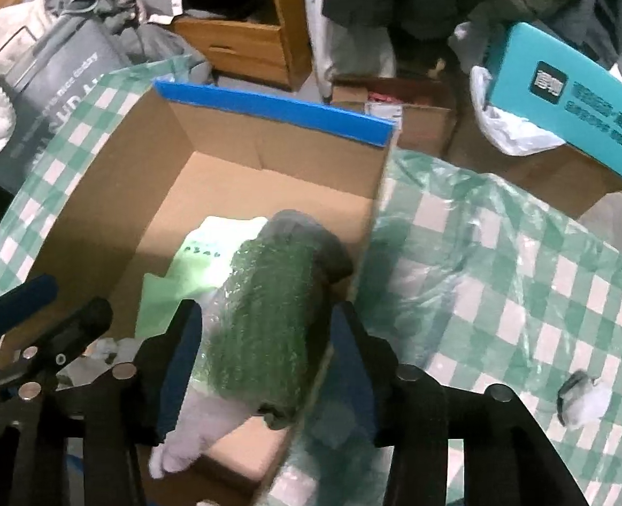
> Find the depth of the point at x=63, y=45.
33.2 centimeters.
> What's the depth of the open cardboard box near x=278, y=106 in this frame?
22.8 centimeters.
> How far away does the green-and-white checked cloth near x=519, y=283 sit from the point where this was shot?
26.3 centimeters.
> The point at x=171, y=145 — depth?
30.8 centimeters.
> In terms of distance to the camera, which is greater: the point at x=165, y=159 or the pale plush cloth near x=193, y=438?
The point at x=165, y=159.
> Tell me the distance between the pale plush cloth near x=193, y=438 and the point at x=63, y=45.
56.4 centimeters.
